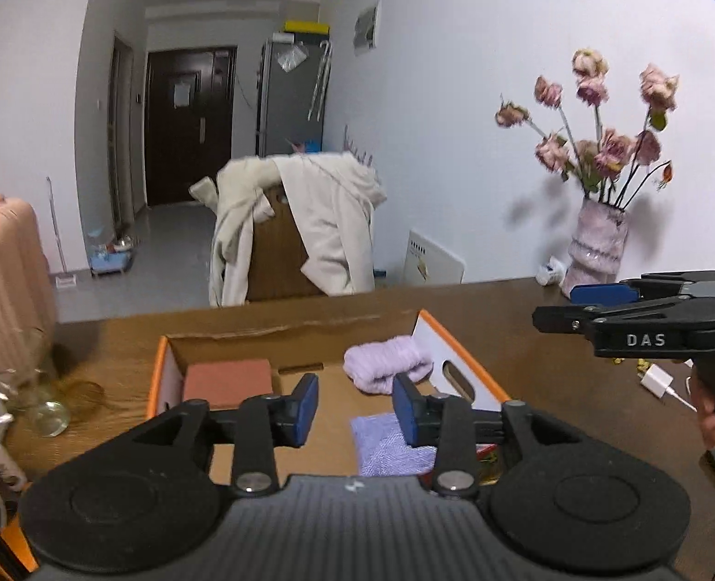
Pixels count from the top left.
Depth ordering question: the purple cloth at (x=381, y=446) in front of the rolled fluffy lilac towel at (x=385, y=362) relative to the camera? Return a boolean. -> True
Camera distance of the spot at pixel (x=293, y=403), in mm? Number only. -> 106
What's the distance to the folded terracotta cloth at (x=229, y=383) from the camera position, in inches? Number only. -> 13.6
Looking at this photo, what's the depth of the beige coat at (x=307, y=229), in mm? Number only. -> 1040
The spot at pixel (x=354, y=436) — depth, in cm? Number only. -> 32.5
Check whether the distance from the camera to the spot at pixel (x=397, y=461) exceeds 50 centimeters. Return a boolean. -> False
